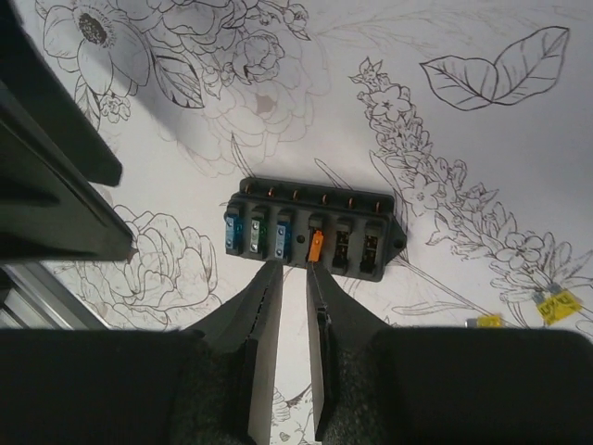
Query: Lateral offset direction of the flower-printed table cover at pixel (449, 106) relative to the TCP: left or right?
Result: right
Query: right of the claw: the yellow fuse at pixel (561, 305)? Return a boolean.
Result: true
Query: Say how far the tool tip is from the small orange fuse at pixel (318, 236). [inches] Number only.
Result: 1.8
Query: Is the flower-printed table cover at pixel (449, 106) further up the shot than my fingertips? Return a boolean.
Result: true
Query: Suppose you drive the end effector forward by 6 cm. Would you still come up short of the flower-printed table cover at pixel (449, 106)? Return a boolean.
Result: true
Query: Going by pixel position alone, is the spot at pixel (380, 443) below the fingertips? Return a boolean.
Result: true
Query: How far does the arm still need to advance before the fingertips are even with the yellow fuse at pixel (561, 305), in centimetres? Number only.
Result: 1.2
